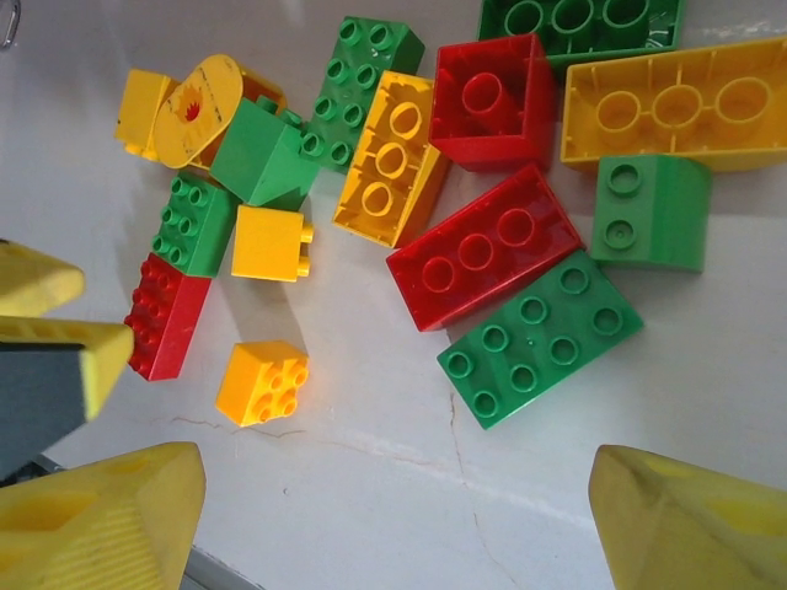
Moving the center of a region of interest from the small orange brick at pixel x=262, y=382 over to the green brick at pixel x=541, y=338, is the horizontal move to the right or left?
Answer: right
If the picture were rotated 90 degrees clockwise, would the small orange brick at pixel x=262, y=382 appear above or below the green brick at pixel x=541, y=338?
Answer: above
